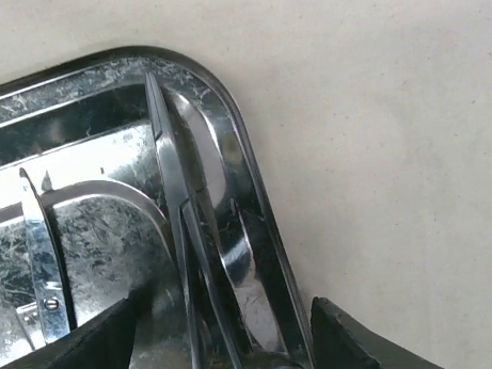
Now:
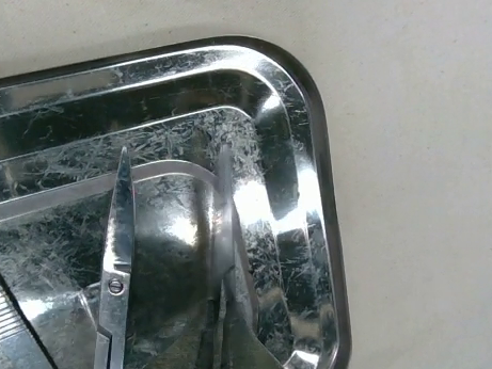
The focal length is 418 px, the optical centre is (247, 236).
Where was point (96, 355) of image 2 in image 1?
out of view
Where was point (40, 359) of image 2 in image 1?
out of view
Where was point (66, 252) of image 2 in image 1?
out of view
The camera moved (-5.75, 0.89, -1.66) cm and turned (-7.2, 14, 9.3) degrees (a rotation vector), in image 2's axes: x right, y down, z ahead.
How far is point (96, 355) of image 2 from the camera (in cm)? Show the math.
Match in image 1: out of view, so can't triangulate
Depth: about 15.5 cm
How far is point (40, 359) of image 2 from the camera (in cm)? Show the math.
Match in image 1: out of view, so can't triangulate
Depth: about 14.8 cm
